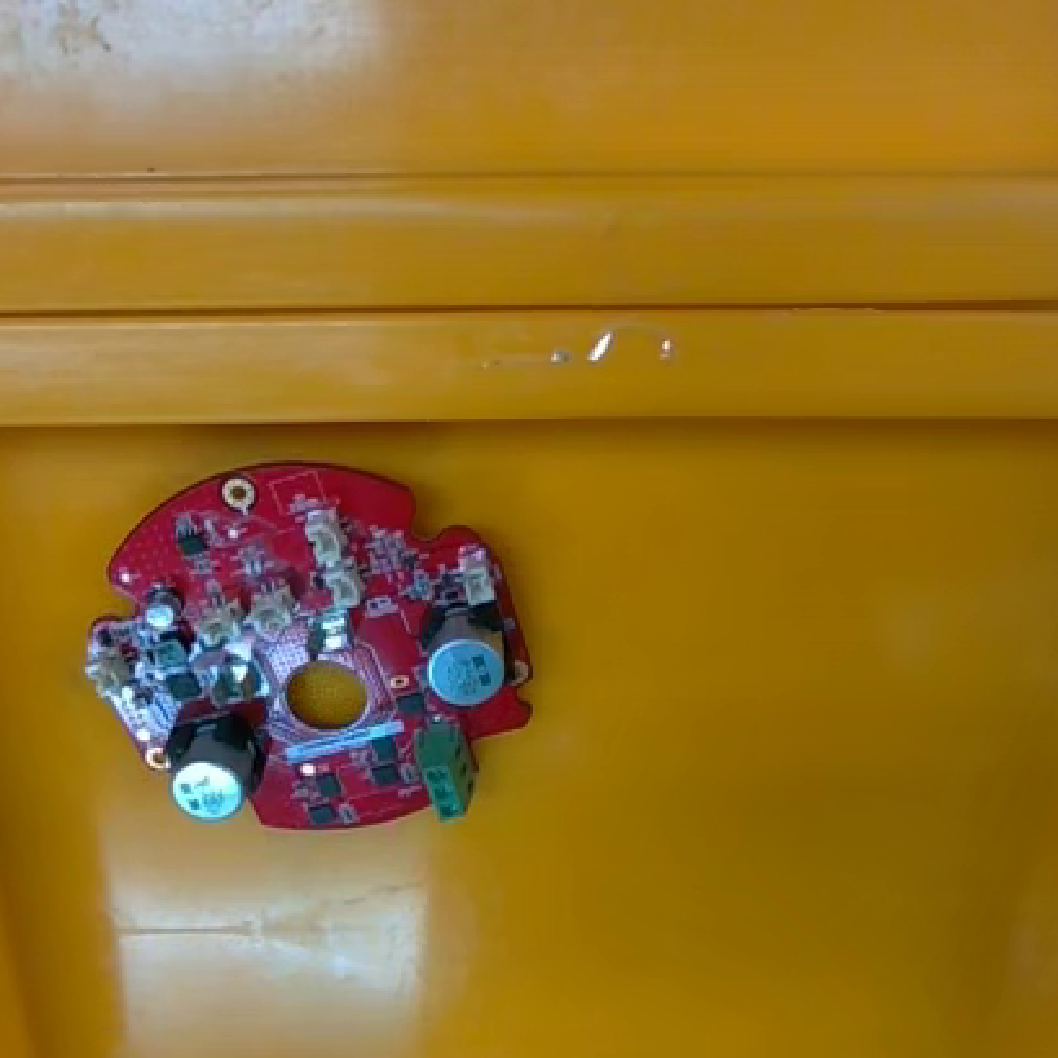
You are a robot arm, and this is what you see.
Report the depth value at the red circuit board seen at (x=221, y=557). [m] 0.208
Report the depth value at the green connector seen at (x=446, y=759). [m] 0.223
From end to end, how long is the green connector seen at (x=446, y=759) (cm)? 2.1
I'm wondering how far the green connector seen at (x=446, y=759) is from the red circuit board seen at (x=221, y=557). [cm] 6.4
